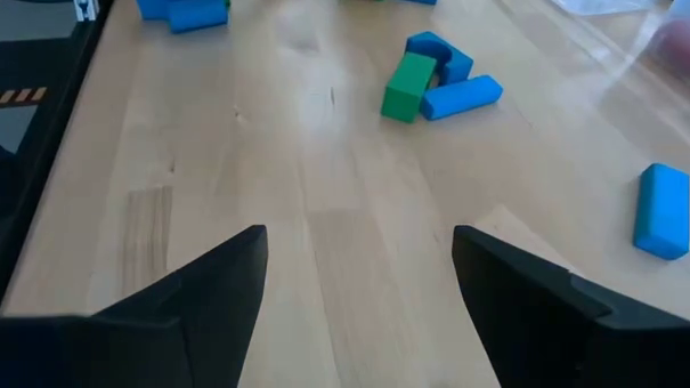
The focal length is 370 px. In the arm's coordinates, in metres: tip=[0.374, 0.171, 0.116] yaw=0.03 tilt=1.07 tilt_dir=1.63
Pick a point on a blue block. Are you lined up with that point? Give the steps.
Blue block: pixel (662, 218)
Going straight down, the gripper lands at: (355, 359)
Gap right in the picture: about 0.208 m
Gap up in the picture: about 0.086 m
Picture right, in the arm's axes = (cos(yaw), sin(yaw)) = (cos(0.03), sin(0.03)) = (1.000, 0.030)
Picture up, in the arm's axes = (-sin(yaw), cos(yaw)) = (-0.030, 1.000)
Move = gap right * picture right + gap up * picture up = 0.208 * (1.000, 0.030) + 0.086 * (-0.030, 1.000) = (0.205, 0.092) m
New position = tip + move = (0.374, 0.171) + (0.205, 0.092) = (0.579, 0.263) m
Length of the move = sqrt(0.205^2 + 0.092^2) = 0.225 m
Lined up (within 0.02 m)? 0.225 >= 0.02, so no
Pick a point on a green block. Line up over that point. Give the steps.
Green block: pixel (408, 85)
Going straight down, the gripper lands at: (355, 359)
Gap right in the picture: about 0.052 m
Gap up in the picture: about 0.206 m
Picture right, in the arm's axes = (cos(yaw), sin(yaw)) = (cos(0.03), sin(0.03)) = (1.000, 0.030)
Picture up, in the arm's axes = (-sin(yaw), cos(yaw)) = (-0.030, 1.000)
Move = gap right * picture right + gap up * picture up = 0.052 * (1.000, 0.030) + 0.206 * (-0.030, 1.000) = (0.046, 0.208) m
New position = tip + move = (0.374, 0.171) + (0.046, 0.208) = (0.420, 0.379) m
Length of the move = sqrt(0.046^2 + 0.208^2) = 0.213 m
Already lined up (within 0.02 m)? 0.213 >= 0.02, so no
